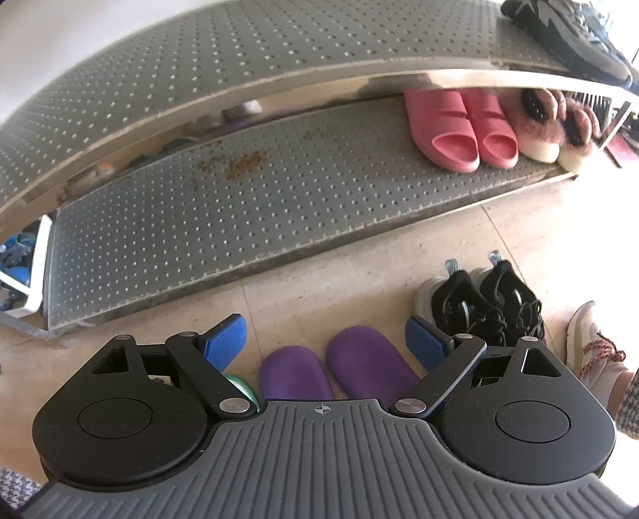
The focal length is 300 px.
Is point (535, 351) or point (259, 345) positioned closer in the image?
point (535, 351)

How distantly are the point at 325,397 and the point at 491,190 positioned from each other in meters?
0.45

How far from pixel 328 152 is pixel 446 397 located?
49.2cm

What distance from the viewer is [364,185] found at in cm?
47.5

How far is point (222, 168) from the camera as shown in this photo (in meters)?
0.49

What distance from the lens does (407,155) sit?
0.51 metres

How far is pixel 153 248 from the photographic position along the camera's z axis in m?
0.43

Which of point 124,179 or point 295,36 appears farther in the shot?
point 124,179

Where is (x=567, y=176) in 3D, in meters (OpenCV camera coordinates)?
(0.586, -0.182, 0.523)

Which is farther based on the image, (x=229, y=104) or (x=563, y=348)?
(x=563, y=348)

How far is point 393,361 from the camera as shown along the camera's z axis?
383 mm

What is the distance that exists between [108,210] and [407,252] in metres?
0.57

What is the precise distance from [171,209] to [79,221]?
244mm

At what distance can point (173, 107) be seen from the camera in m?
0.18

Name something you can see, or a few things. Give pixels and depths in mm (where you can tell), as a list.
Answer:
- bottom shelf [199,227]: 445 mm
- white basket [28,272]
- light sneaker [595,347]

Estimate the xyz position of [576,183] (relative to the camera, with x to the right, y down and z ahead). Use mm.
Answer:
(672, -181, 565)

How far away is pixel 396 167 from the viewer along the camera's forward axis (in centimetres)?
49.2

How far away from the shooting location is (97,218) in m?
0.46
